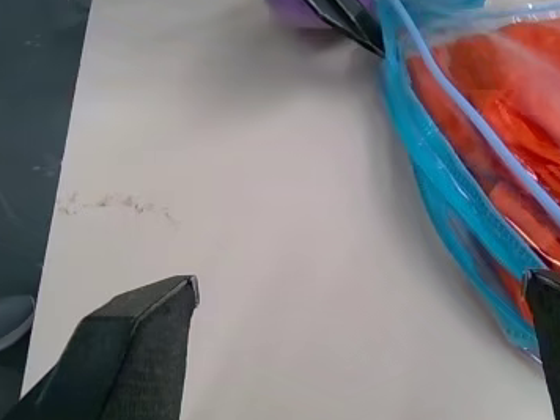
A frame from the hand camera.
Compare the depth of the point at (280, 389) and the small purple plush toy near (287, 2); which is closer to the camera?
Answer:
The point at (280, 389).
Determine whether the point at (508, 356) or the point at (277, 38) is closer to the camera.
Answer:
The point at (508, 356).
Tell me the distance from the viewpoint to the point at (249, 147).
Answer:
Approximately 10.9 inches.
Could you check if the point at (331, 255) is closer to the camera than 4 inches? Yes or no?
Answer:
No.
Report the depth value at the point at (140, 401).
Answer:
Approximately 2.9 inches.
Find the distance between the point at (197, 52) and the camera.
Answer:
Approximately 13.5 inches.
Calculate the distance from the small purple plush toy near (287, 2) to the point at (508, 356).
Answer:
Approximately 8.2 inches.
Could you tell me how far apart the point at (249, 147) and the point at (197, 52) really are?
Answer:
Approximately 3.6 inches.
